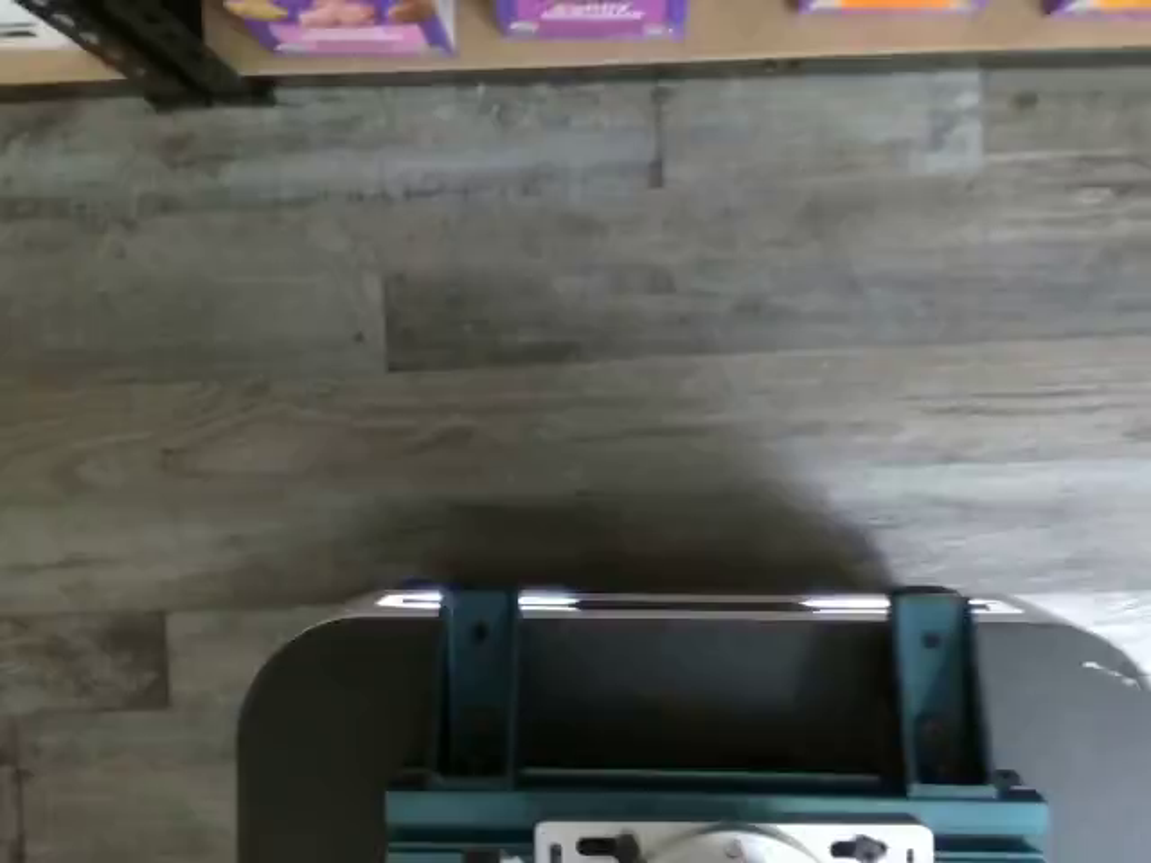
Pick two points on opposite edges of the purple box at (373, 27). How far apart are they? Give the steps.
Real span ≈ 14.4 cm
Edges: (249, 27), (454, 27)
Span in pixels = 454 - 249 = 205 px
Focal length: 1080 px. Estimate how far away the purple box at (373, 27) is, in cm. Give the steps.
Distance = focal length × real span / span in pixels = 1080 × 14.4 / 205 = 75.9 cm
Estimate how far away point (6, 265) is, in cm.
92.9
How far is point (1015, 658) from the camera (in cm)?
58.2
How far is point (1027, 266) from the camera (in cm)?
90.3
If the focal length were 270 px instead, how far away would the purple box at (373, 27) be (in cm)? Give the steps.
Distance = focal length × real span / span in pixels = 270 × 14.4 / 205 = 19.0 cm
